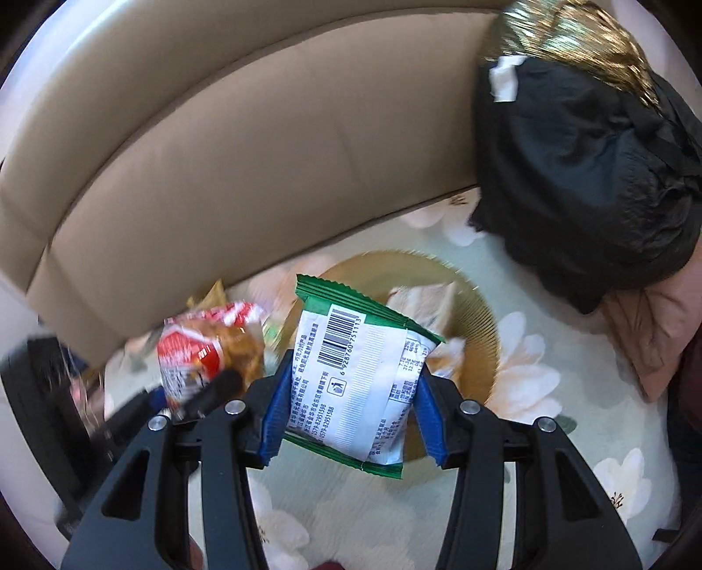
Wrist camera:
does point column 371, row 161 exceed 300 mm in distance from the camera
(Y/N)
Y.

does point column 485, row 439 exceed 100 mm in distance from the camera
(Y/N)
N.

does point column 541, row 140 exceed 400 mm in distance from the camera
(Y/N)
N.

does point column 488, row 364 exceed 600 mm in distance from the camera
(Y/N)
N.

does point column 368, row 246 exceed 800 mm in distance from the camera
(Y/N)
N.

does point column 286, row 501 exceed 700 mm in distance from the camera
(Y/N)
N.

